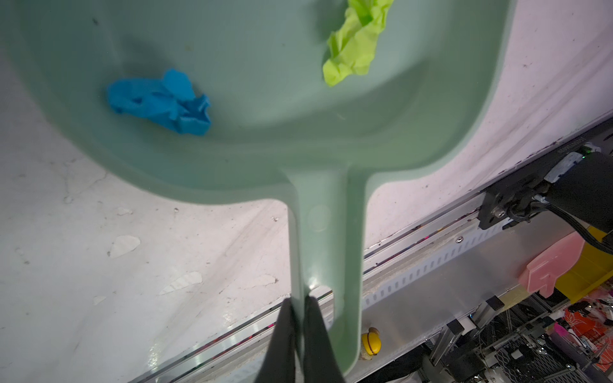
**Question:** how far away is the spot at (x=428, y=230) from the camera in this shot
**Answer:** 9.3 inches

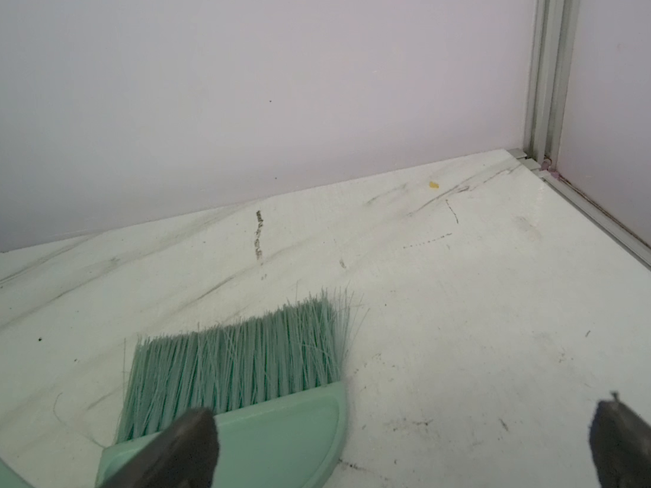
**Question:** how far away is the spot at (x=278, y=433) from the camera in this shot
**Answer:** 8.9 inches

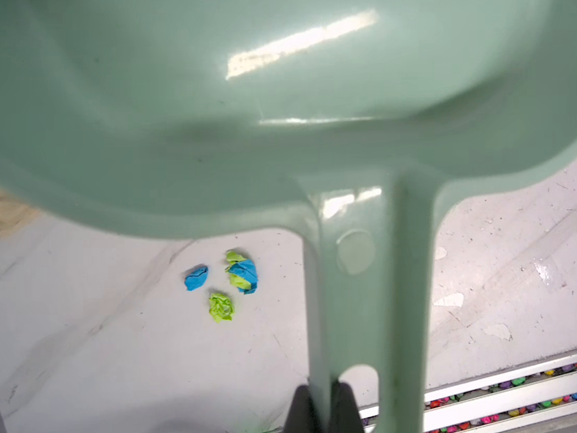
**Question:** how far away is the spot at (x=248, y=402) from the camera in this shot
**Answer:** 14.8 inches

